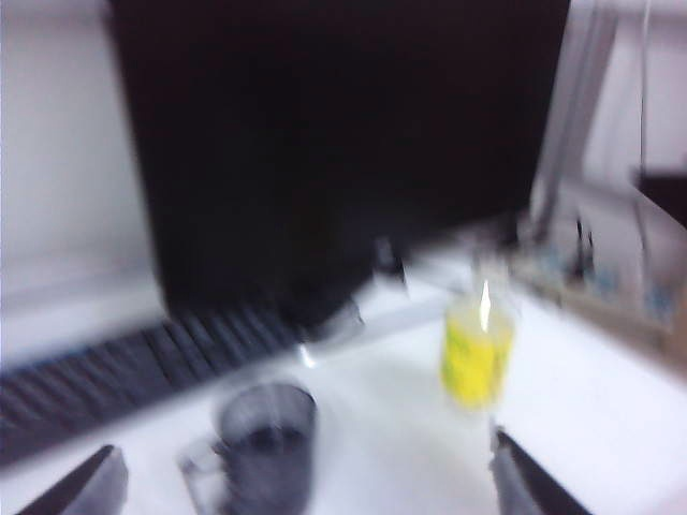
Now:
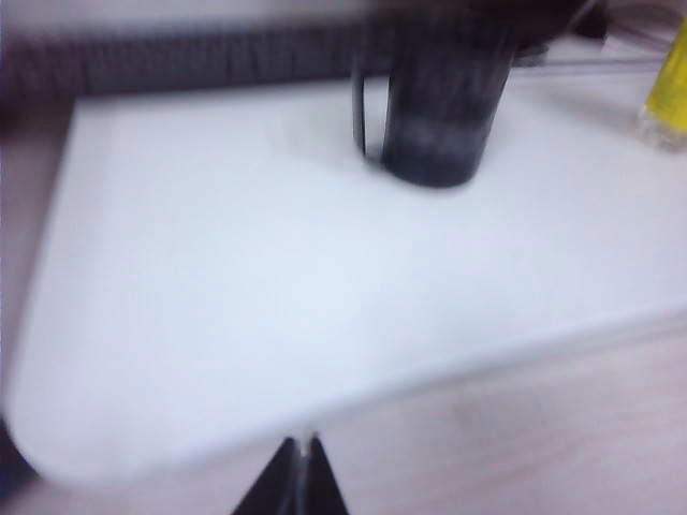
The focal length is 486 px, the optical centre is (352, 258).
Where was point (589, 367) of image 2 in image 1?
out of view
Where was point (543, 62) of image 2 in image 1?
[360, 325]
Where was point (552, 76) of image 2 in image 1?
[369, 339]
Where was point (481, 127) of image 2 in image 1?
[304, 478]
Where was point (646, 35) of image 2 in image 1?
[439, 267]
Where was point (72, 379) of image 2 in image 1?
out of view
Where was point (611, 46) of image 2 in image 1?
[412, 288]
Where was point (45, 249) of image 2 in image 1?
out of view
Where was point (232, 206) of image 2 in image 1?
out of view
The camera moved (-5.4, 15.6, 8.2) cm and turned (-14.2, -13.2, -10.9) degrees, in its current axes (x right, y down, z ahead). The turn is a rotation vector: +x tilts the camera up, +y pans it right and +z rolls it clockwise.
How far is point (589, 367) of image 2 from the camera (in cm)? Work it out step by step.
Same point in image 1: out of view, so can't triangulate
Depth by eye ~ 25.1 cm
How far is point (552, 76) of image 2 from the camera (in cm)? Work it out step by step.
Same point in image 1: (369, 339)
Lens distortion: small
With the camera's turn undone = (369, 339) rotated by (14.2, 13.2, 10.9) degrees = (478, 231)
Shift in y = 231 - 76 = 155 px
Pixels from centre = 231 - 258 = -27 px
Depth = (focal length * move down - pixels from centre * move ahead) / shift = (486 * 15.6 - (-27) * 8.2) / 155 = (7581.6 - (-221.4)) / 155 = 7803 / 155 = 50.3 cm
